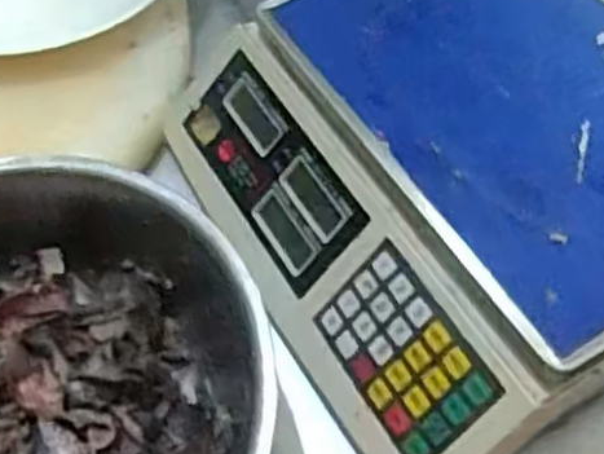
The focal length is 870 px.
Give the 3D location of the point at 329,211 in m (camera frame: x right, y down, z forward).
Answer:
(0.017, -0.010, 0.554)

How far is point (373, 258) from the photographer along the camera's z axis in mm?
529

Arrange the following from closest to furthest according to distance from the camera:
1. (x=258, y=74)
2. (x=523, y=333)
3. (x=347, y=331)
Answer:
(x=523, y=333) → (x=347, y=331) → (x=258, y=74)

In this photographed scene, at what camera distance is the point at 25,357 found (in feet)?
1.617

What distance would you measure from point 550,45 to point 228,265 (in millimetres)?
259

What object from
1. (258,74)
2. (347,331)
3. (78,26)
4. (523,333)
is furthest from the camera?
(78,26)

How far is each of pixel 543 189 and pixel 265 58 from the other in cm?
21.0

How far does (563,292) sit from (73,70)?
0.392 meters

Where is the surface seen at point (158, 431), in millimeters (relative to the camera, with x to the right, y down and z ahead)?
(-80, 113, 504)

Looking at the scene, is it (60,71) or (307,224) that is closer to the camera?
(307,224)

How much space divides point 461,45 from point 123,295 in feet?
0.887

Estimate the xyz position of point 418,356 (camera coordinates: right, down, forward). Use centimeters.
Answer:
(6.7, 7.3, 51.1)

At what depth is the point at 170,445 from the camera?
0.504 meters

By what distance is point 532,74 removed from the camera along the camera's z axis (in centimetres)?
55.4

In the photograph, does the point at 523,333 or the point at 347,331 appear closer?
the point at 523,333

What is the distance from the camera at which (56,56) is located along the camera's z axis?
2.132 ft

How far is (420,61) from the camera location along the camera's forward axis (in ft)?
1.824

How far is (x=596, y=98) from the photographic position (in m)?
0.546

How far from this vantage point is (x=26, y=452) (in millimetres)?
469

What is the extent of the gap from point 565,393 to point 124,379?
0.239 metres

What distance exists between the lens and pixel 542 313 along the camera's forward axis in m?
0.473

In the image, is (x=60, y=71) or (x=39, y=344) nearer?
(x=39, y=344)

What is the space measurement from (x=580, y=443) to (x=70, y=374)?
1.002ft
